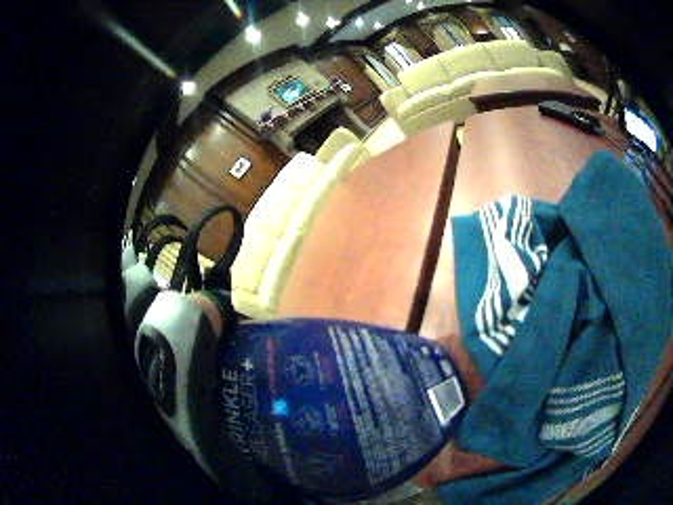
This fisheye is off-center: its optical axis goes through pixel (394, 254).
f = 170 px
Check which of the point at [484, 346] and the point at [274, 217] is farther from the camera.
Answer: the point at [274, 217]
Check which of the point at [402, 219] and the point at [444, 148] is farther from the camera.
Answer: the point at [444, 148]
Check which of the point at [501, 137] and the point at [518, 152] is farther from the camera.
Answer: the point at [501, 137]
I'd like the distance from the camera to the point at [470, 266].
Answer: around 15.4 centimetres
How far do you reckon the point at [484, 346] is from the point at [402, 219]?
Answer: around 23.4 centimetres
